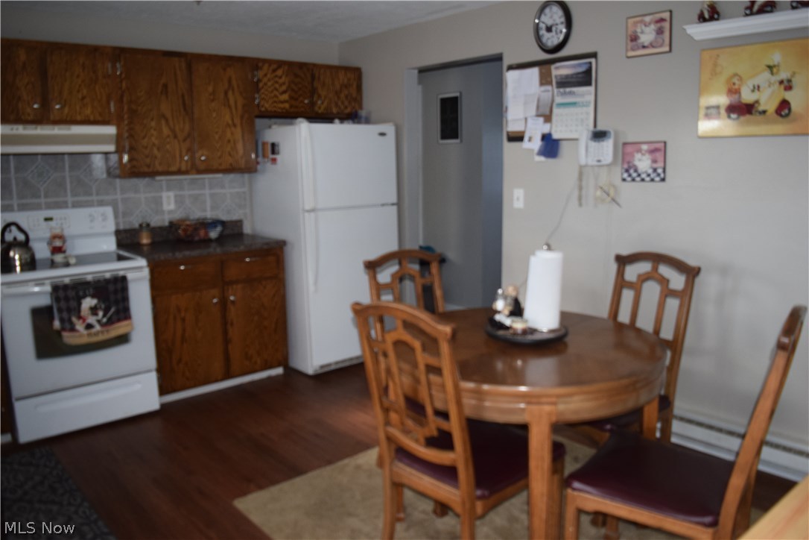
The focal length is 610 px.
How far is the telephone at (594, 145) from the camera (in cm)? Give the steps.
Edge pixels: (596, 128), (596, 166)
Physical span across the line of sight ≈ 20.3 cm
Apparent span = 166 - 128 = 38 px
Depth = focal length × physical span / apparent span = 610 × 20.3 / 38 = 325.9 cm
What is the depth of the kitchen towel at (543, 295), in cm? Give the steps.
Edge pixels: (545, 249), (541, 331)
Physical span across the line of sight ≈ 34.5 cm
Apparent span = √((545 - 541)² + (331 - 249)²) = 82 px
Depth = focal length × physical span / apparent span = 610 × 34.5 / 82 = 256.6 cm
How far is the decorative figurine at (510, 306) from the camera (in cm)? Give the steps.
Edge pixels: (509, 285), (509, 329)
Physical span across the line of sight ≈ 18.4 cm
Apparent span = 329 - 285 = 44 px
Depth = focal length × physical span / apparent span = 610 × 18.4 / 44 = 255.1 cm
